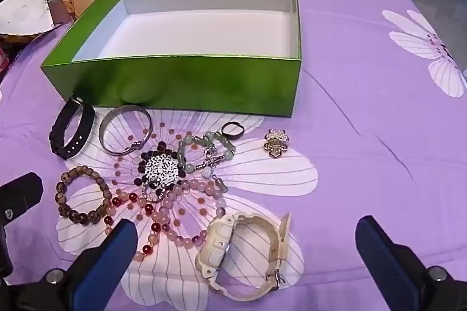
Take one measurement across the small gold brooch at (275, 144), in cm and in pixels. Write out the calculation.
Actual size ≈ 2.5 cm
Opposite edges: (274, 158), (277, 130)
Size in pixels = √((277 − 274)² + (158 − 130)²) = 28 px
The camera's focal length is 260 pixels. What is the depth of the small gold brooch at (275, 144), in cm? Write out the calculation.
Distance = focal length × actual size ÷ size in pixels = 260 × 2.5 ÷ 28 = 23.2 cm
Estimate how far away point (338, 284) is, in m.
0.17
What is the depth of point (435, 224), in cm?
19.2
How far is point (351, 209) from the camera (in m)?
0.21
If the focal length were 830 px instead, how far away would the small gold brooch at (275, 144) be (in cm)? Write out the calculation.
Distance = focal length × actual size ÷ size in pixels = 830 × 2.5 ÷ 28 = 74.1 cm
